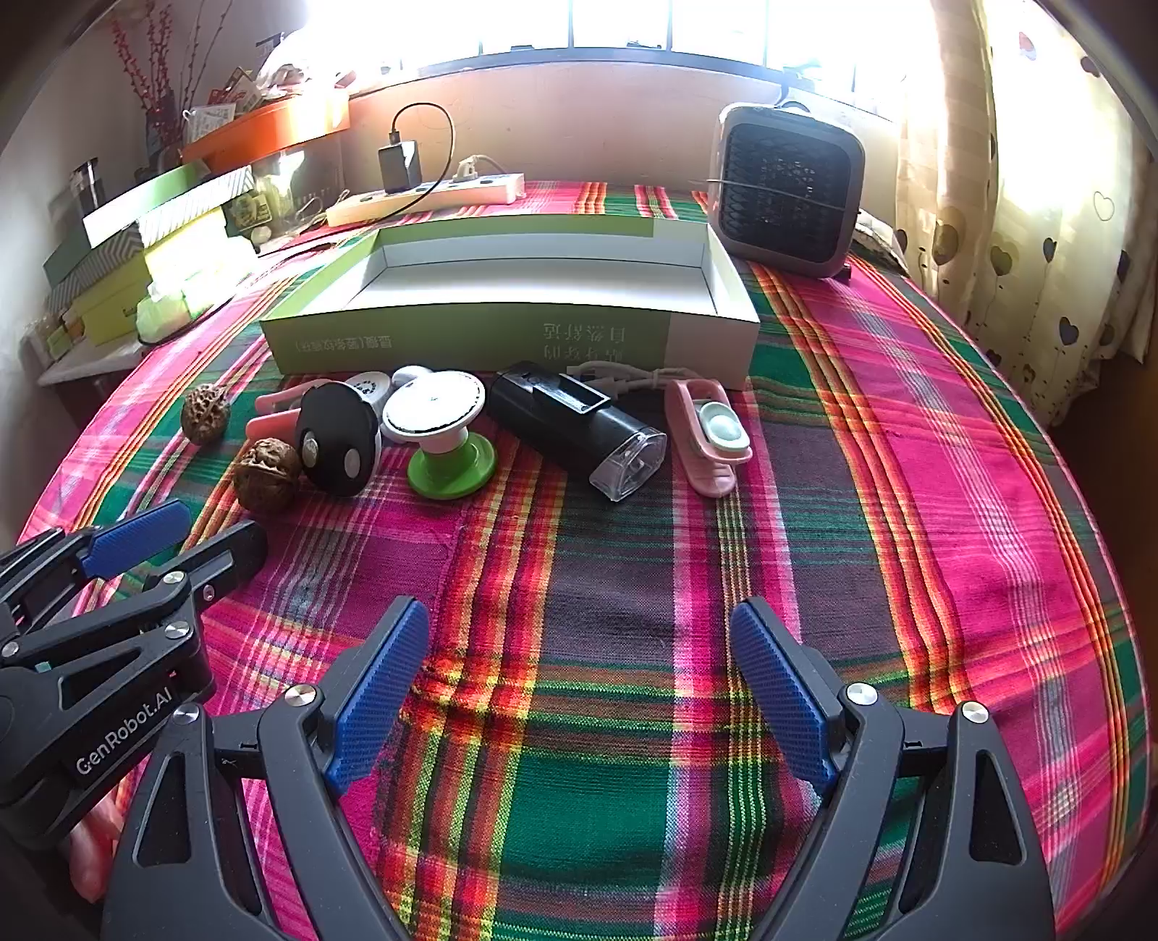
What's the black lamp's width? It measures about 27 millimeters.
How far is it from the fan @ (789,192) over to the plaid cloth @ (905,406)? It's about 179 millimeters.
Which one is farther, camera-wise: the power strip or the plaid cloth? The power strip.
